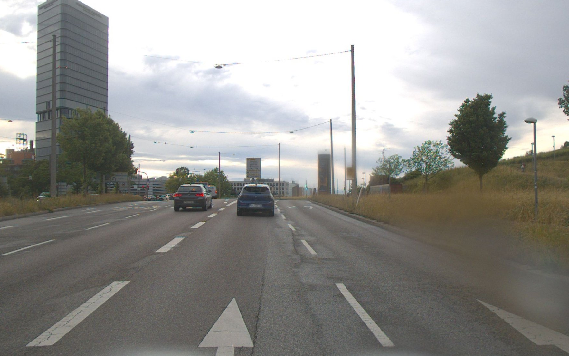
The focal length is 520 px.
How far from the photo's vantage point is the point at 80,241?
1282 cm

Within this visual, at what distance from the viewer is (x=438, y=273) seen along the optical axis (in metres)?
8.43

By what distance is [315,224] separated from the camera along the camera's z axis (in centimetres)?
1862

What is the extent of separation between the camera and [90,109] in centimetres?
4972

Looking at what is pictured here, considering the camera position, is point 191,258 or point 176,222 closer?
point 191,258

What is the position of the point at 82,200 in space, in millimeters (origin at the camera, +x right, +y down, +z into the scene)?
(-15586, 1677, 40247)

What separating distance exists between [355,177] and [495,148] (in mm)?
9718

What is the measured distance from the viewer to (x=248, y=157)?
75.6 metres

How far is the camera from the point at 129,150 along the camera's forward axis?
73257 mm

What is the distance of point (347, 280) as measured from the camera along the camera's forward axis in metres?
7.73

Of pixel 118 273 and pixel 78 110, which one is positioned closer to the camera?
pixel 118 273

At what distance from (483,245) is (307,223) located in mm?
8603

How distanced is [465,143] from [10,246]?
30.1 m

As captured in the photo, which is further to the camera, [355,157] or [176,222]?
[355,157]

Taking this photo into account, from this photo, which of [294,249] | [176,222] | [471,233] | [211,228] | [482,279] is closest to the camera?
[482,279]

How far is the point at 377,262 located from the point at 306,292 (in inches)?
117

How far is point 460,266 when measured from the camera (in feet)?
30.4

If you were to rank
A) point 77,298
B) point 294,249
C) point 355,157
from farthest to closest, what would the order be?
1. point 355,157
2. point 294,249
3. point 77,298

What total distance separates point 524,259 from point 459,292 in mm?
3239

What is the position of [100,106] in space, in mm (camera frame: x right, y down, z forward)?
(-21017, -7826, 59499)

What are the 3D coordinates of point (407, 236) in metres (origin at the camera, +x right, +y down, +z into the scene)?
(3.44, 1.56, 14.50)

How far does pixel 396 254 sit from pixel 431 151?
125ft

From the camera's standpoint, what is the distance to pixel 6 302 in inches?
253
